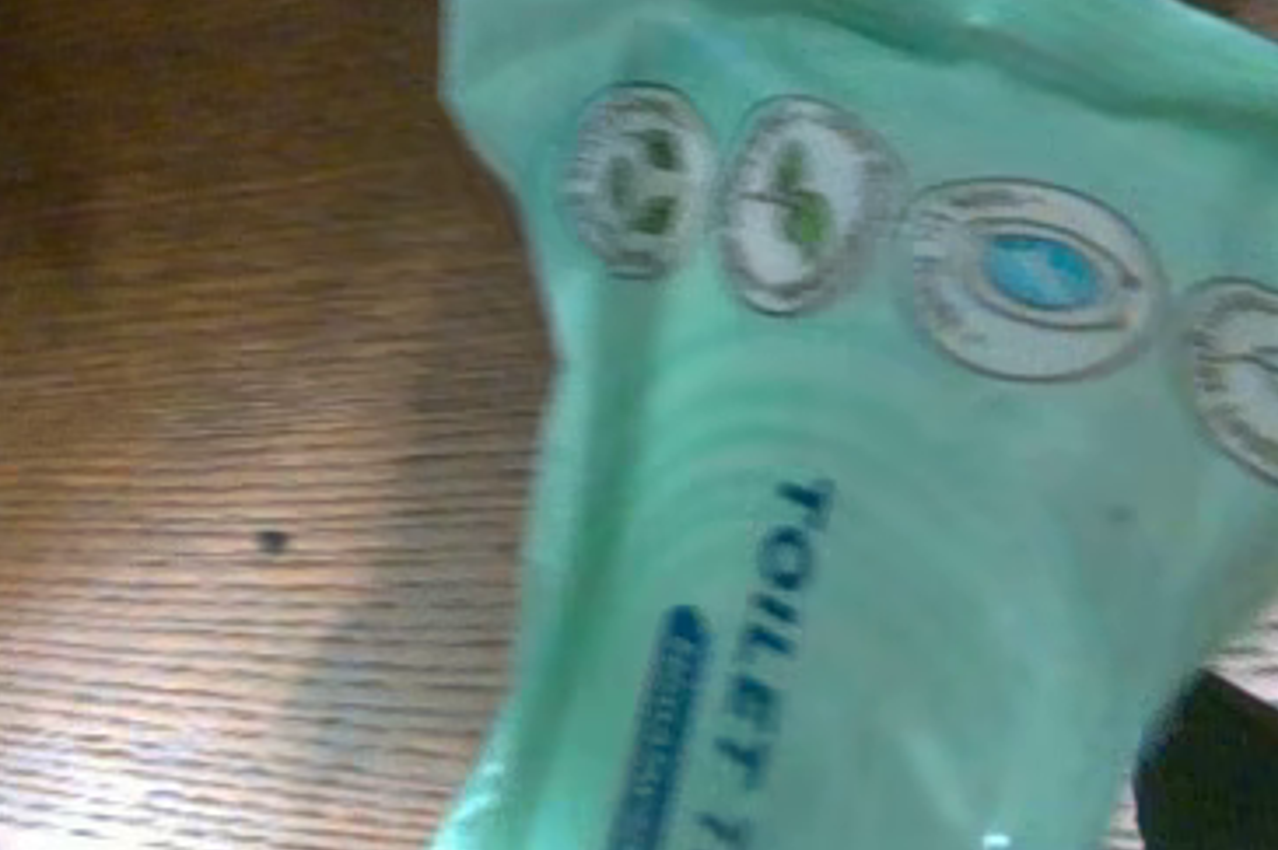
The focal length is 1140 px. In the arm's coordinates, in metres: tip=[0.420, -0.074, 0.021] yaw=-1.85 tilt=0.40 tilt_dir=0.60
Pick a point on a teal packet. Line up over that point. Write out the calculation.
Teal packet: pixel (1041, 299)
Spot straight below the gripper: (565, 724)
Offset right in the image ≈ 0.033 m
Offset up in the image ≈ 0.040 m
Image right, in the arm's axes = (cos(yaw), sin(yaw)) = (cos(-1.85), sin(-1.85)) = (-0.276, -0.961)
Image up, in the arm's axes = (-sin(yaw), cos(yaw)) = (0.961, -0.276)
Move = offset right · image right + offset up · image up = 0.033 · (-0.276, -0.961) + 0.040 · (0.961, -0.276) = (0.029, -0.043) m
New position = tip + move = (0.420, -0.074) + (0.029, -0.043) = (0.449, -0.117) m
Distance to move = √(0.029² + (-0.043)²) = 0.052 m
Lined up before the move (within 0.02 m)? 0.052 ≥ 0.02, so no
